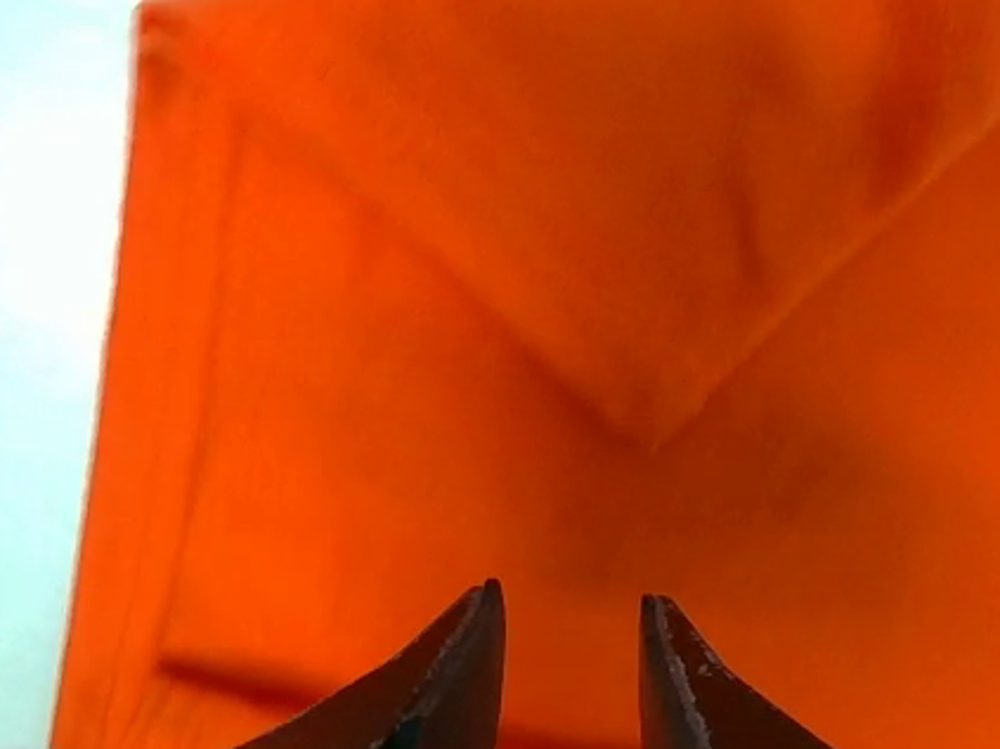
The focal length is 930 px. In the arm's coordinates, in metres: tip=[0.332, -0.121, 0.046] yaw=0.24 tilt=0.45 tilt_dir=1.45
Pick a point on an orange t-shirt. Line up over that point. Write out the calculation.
Orange t-shirt: at (880, 296)
Spot straight below the gripper: (549, 522)
Offset right in the image ≈ 0.060 m
Offset up in the image ≈ 0.042 m
Image right, in the arm's axes = (cos(yaw), sin(yaw)) = (cos(0.24), sin(0.24)) = (0.971, 0.238)
Image up, in the arm's axes = (-sin(yaw), cos(yaw)) = (-0.238, 0.971)
Move = offset right · image right + offset up · image up = 0.060 · (0.971, 0.238) + 0.042 · (-0.238, 0.971) = (0.048, 0.055) m
Target = tip + move = (0.332, -0.121) + (0.048, 0.055) = (0.380, -0.066) m
Length of the move = √(0.048² + 0.055²) = 0.073 m
Lined up already (within 0.02 m)? 0.073 ≥ 0.02, so no
